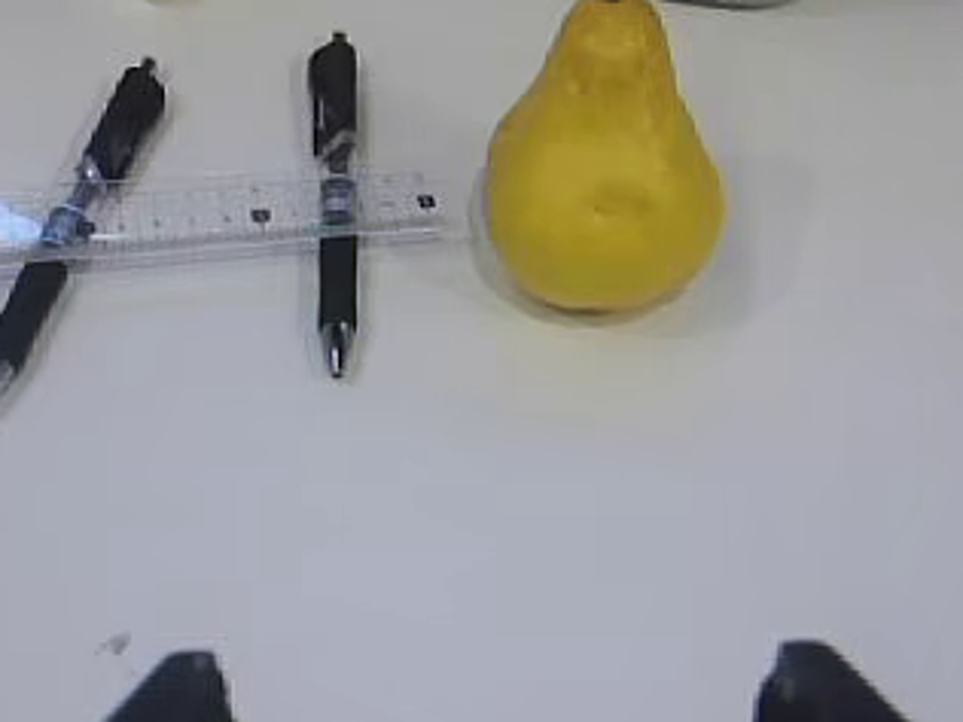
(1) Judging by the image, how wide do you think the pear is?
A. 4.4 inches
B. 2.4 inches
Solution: B.
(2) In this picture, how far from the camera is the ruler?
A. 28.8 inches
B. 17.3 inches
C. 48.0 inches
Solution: B.
